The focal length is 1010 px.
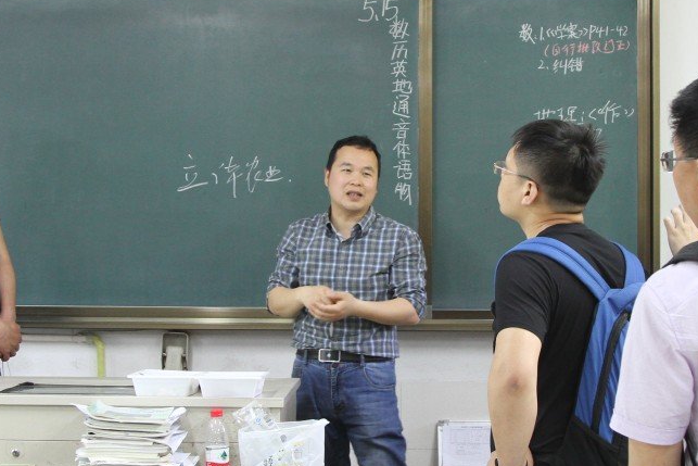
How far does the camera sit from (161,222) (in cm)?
421

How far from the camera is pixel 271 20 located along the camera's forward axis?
4.14 m

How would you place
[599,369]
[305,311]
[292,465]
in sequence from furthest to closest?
[305,311] > [292,465] > [599,369]

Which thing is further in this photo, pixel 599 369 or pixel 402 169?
pixel 402 169

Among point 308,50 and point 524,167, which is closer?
point 524,167

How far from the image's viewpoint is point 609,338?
2.09 meters

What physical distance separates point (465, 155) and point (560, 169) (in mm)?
1935

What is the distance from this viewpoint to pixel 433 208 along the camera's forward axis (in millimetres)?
4137

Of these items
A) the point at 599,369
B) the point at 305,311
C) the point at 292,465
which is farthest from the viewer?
the point at 305,311

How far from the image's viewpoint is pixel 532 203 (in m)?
2.25

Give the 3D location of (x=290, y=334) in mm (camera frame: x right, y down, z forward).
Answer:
(-240, 412, 4173)

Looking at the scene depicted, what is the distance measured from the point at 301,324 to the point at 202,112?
1.10 meters

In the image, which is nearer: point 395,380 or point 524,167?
point 524,167

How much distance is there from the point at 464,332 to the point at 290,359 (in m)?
0.72

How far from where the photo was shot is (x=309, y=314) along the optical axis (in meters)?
3.62

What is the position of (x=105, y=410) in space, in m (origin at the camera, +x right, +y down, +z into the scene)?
(-0.67, 0.49, 2.82)

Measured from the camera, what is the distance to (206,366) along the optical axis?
4.21 m

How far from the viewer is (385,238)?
11.9 ft

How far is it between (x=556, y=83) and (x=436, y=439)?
1531 millimetres

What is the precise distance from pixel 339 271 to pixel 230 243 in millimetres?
742

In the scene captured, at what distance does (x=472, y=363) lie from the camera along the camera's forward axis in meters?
4.17

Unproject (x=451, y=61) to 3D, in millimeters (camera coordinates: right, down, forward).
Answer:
(418, -703, 4110)

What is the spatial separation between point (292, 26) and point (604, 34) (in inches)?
50.2
